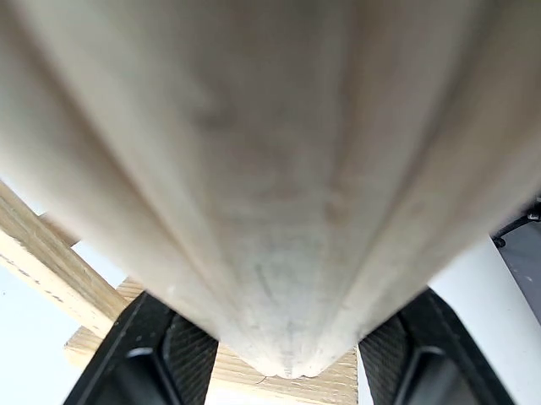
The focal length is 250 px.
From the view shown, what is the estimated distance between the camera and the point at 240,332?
7.0cm

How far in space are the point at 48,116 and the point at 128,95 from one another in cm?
1.3

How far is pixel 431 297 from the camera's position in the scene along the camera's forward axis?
0.061m

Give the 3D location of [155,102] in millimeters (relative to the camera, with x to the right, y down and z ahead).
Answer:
(-17, -16, 35)

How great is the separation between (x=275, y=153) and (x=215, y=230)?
0.060ft

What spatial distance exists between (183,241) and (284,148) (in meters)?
0.027

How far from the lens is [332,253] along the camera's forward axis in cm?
4.9

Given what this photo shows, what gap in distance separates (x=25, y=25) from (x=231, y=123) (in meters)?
0.028

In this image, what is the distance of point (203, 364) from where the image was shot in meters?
0.071

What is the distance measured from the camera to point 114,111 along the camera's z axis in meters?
0.037

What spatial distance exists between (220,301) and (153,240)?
22 mm

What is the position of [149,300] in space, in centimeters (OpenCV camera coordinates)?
(-3.2, 2.0, 6.2)

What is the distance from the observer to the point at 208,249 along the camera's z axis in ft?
0.162

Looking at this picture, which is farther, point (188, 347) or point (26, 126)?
point (188, 347)

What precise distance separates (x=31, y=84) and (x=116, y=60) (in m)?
0.013

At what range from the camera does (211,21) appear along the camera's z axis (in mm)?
30

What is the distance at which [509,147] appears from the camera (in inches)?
1.59

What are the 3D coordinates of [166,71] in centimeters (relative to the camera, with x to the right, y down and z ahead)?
(-1.5, -1.9, 3.3)

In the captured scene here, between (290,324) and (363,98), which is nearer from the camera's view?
(363,98)

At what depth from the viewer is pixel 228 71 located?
0.033m
